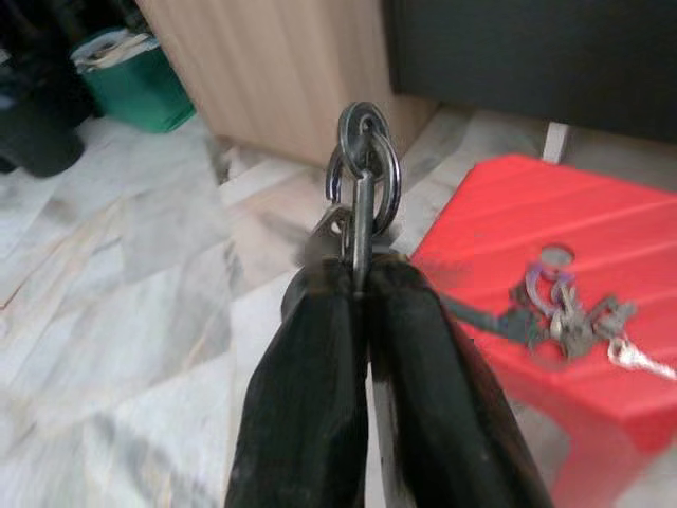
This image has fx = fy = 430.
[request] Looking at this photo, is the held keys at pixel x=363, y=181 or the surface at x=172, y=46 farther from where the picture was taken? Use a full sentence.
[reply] Depth comparison of the held keys at pixel x=363, y=181 and the surface at x=172, y=46: the farther is the surface at x=172, y=46.
